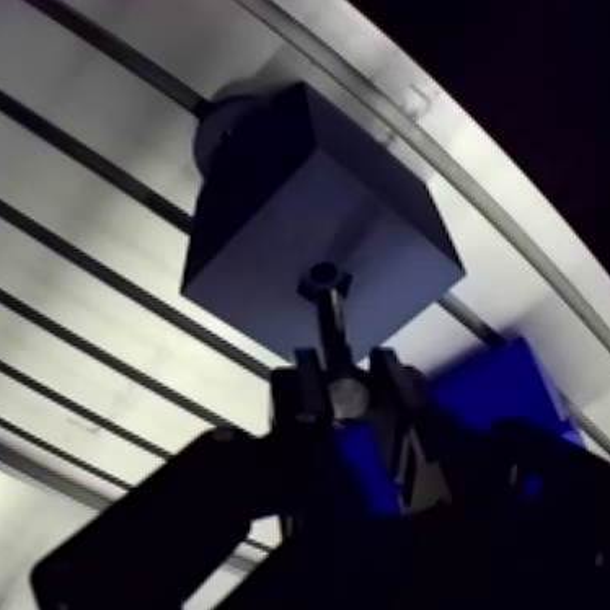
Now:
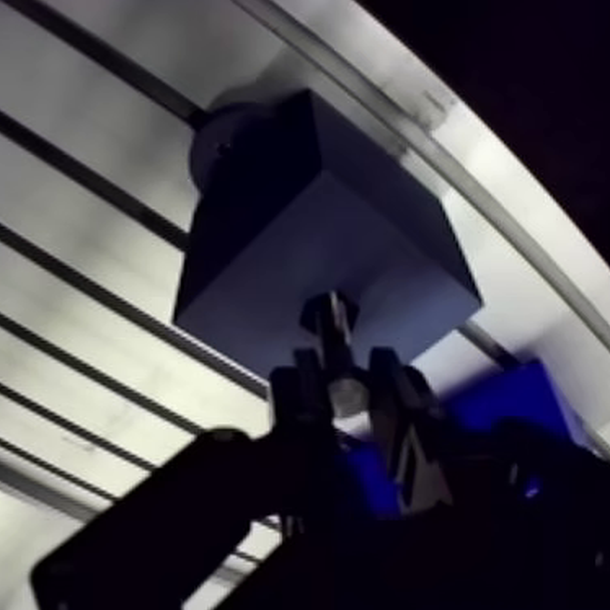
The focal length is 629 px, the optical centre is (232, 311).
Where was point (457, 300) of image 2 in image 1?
[439, 271]
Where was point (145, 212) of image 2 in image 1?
[151, 196]
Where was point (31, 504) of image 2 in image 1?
[37, 488]
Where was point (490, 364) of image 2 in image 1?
[476, 341]
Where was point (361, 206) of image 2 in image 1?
[353, 181]
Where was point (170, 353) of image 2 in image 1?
[173, 332]
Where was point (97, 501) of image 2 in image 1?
[101, 485]
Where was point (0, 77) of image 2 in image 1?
[18, 70]
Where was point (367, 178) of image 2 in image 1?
[358, 158]
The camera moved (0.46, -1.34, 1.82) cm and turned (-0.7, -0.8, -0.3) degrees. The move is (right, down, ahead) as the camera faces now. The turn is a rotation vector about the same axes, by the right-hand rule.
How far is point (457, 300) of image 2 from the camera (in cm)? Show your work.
Match in image 1: (439, 271)
Lens distortion: too large to triangulate
Estimated depth: about 19.4 cm
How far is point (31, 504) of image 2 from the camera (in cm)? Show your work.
Match in image 1: (37, 488)
Lens distortion: too large to triangulate
Estimated depth: about 40.0 cm
